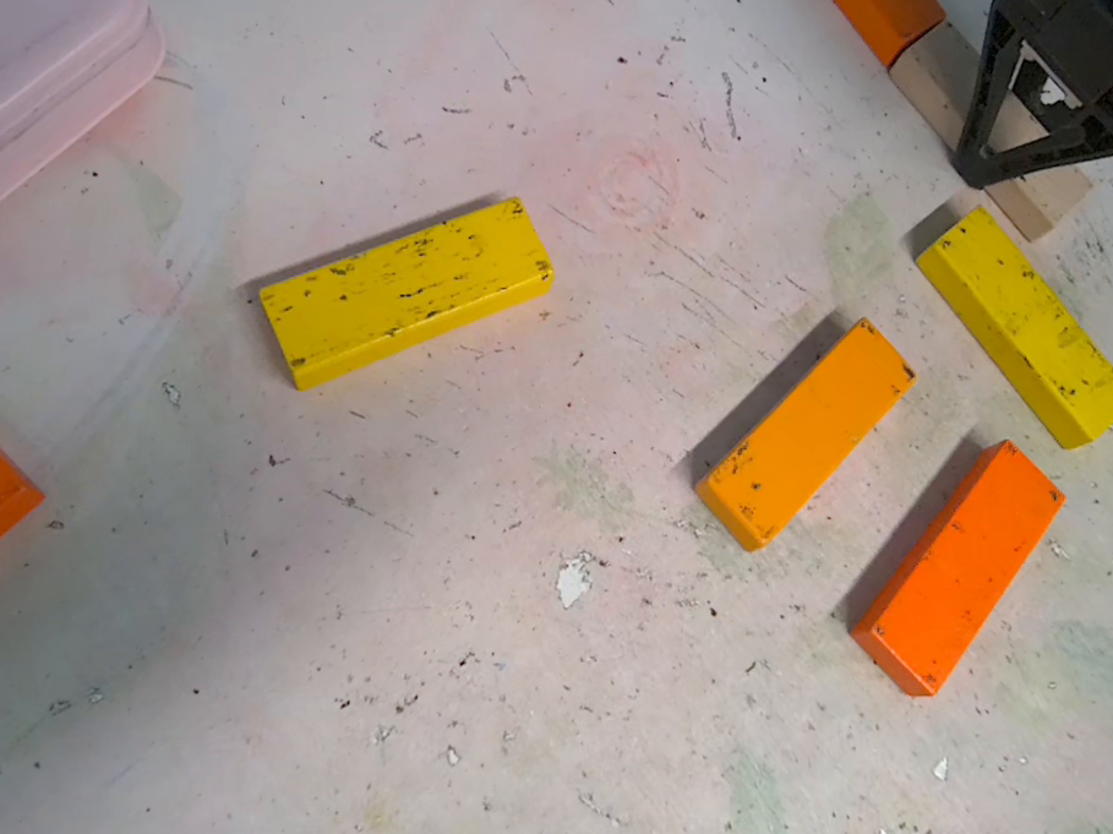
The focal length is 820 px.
What width must the gripper clear to close on the yellow block at (x=436, y=279)?

~0.032 m

Tell me how far into the scene the yellow block at (x=436, y=279) sits, measured from the camera.

~0.263 m

